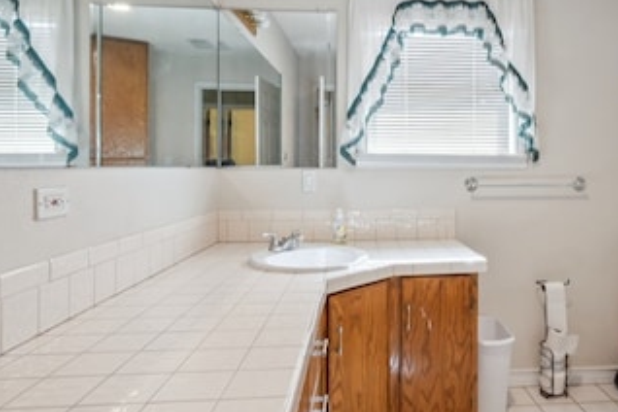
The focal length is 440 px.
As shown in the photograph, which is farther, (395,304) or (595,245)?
(595,245)

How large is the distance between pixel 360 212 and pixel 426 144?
49 centimetres

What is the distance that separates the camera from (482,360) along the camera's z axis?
6.26 feet

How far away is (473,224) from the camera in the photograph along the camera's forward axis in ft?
7.09

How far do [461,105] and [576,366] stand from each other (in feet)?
5.00

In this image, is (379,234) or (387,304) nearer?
(387,304)

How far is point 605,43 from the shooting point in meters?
2.02

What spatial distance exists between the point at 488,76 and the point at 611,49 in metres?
0.69

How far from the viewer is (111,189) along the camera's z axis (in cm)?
138

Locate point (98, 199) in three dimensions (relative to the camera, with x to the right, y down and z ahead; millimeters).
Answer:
(-534, -26, 1315)

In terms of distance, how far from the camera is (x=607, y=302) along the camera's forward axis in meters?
2.12

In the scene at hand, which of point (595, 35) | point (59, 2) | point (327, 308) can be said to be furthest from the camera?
point (595, 35)

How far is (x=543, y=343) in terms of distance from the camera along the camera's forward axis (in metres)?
2.14

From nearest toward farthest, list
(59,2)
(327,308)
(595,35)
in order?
1. (59,2)
2. (327,308)
3. (595,35)

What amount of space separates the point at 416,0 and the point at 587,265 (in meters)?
1.65

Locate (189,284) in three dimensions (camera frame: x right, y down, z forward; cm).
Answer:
(-34, 23, 147)

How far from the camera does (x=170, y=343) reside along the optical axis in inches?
39.0

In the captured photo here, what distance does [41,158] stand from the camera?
3.59 ft

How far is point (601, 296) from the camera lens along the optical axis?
2124 mm

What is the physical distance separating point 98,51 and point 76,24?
4.3 inches

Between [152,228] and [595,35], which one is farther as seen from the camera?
[595,35]

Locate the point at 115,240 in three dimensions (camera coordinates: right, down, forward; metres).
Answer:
(-0.52, 0.09, 1.39)

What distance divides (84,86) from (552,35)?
2.09 m
